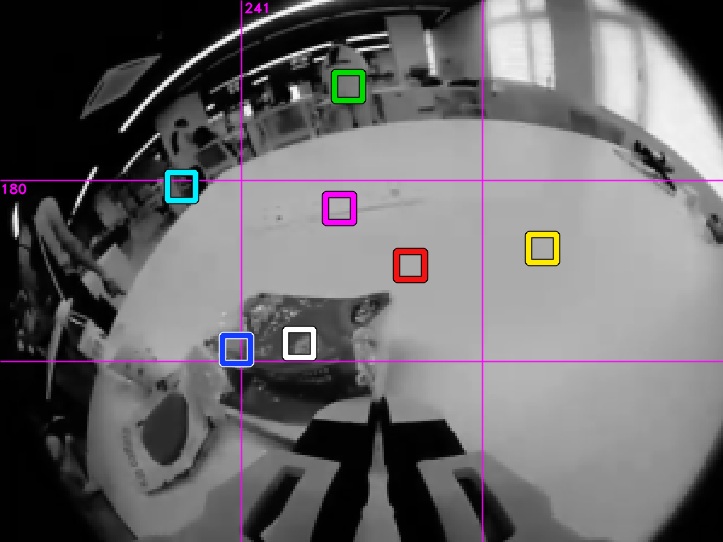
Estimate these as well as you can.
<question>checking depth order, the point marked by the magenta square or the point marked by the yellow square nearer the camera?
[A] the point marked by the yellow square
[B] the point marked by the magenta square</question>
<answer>A</answer>
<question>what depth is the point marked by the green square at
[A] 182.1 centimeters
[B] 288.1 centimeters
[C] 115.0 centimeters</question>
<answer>A</answer>
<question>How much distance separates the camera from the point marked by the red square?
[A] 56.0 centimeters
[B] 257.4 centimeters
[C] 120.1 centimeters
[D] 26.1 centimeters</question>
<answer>D</answer>
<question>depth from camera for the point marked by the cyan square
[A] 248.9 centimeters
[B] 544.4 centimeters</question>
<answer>A</answer>
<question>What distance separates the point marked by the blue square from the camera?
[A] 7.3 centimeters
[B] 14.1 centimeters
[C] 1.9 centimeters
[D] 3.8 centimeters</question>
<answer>B</answer>
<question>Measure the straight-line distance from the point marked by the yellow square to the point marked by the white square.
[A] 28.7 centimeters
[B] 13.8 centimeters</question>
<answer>A</answer>
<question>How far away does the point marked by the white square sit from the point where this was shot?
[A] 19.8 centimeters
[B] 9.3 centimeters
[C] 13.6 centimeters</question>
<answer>C</answer>
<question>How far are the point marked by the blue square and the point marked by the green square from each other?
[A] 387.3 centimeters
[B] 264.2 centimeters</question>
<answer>B</answer>
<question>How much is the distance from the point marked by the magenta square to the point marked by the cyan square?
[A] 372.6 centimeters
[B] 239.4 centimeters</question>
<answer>A</answer>
